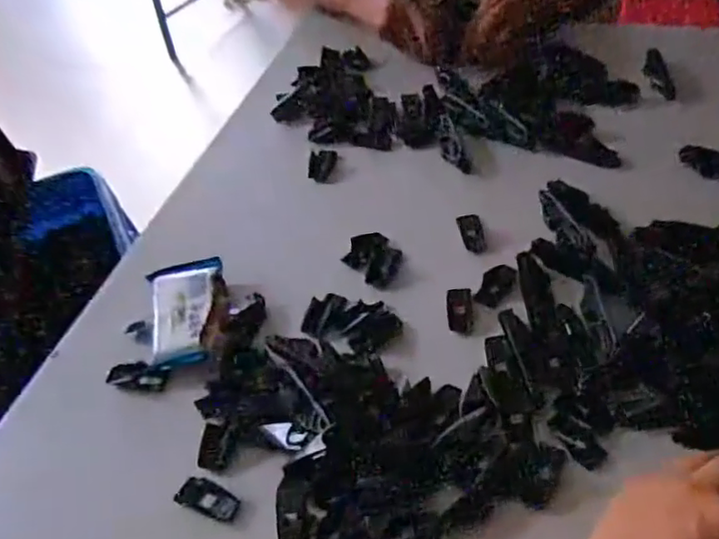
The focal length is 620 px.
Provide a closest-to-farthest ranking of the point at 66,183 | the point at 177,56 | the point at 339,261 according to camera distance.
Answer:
the point at 339,261, the point at 66,183, the point at 177,56

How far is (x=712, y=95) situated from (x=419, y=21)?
0.306 meters

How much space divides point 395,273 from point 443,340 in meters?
0.083

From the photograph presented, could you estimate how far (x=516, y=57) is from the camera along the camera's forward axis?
0.655 m

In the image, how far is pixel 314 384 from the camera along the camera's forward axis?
42.9cm

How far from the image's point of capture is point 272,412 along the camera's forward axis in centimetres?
42.6

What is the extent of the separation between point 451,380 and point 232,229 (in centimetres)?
24.0

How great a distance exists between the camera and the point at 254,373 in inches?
17.64

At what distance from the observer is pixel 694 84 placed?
589mm

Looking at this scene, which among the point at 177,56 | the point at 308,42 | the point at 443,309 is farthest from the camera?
the point at 177,56

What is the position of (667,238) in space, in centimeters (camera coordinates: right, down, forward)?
(24.2, -2.6, 45.7)

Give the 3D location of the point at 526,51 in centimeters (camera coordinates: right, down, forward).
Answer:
(17.7, -23.0, 65.6)

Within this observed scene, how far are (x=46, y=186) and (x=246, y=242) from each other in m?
0.610

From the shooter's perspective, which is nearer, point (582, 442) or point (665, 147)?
point (582, 442)

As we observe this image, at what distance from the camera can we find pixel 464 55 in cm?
67.0

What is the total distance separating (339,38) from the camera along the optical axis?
2.430 ft

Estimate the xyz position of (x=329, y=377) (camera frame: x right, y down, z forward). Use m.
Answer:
(-0.019, 0.074, 0.432)

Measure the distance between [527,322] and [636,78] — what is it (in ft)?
1.096

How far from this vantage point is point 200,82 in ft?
6.608

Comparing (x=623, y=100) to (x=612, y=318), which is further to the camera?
(x=623, y=100)

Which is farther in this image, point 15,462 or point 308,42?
point 308,42

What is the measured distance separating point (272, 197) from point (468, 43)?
27.0 centimetres

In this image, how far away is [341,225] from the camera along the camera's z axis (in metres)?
0.551
